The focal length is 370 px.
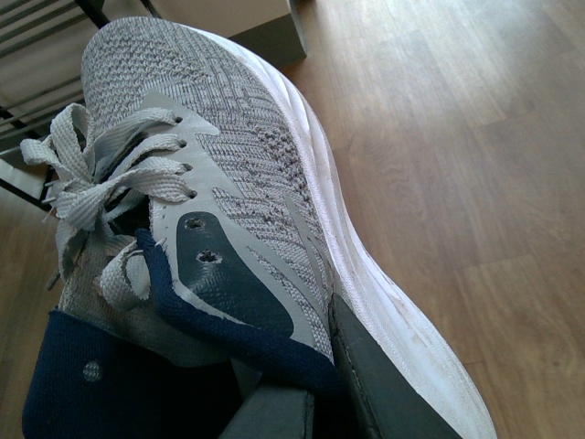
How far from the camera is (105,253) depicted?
0.103m

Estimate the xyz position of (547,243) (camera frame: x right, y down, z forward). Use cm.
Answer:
(38.4, 3.0, 54.3)

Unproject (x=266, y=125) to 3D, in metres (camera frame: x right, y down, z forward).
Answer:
(-0.010, -0.035, 0.132)

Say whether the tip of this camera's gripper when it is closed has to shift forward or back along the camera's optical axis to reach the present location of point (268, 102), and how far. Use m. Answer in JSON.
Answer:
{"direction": "forward", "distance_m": 0.040}

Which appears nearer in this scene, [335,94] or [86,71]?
[86,71]

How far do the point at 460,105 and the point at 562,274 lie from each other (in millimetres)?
360

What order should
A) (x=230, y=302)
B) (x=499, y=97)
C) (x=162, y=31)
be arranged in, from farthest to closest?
(x=499, y=97), (x=162, y=31), (x=230, y=302)

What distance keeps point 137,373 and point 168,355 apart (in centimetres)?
1.1

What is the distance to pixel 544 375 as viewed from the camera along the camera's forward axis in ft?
1.558

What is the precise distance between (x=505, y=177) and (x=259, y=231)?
642 mm

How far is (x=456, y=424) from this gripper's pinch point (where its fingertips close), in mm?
61

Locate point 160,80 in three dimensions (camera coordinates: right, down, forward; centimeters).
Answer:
(-5.2, -5.7, 14.2)

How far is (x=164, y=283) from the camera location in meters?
0.068

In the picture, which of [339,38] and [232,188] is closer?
[232,188]

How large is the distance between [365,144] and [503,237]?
0.304m

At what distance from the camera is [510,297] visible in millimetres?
526

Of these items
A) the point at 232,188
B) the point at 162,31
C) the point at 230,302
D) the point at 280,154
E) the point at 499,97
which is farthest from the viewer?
the point at 499,97

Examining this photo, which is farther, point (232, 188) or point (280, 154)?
point (280, 154)

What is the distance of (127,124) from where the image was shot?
124 millimetres

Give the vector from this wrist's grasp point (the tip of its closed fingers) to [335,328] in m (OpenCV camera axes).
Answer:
(0.001, 0.000, -0.024)

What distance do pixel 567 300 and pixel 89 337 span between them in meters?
0.601

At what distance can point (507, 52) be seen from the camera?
2.408 ft

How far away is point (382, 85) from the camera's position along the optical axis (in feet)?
2.571

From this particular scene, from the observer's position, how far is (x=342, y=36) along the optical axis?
2.837ft

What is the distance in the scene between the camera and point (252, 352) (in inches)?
2.49

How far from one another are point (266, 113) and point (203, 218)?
0.214ft

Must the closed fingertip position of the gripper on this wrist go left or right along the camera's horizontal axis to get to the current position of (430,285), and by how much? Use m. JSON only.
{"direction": "right", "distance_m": 0.207}
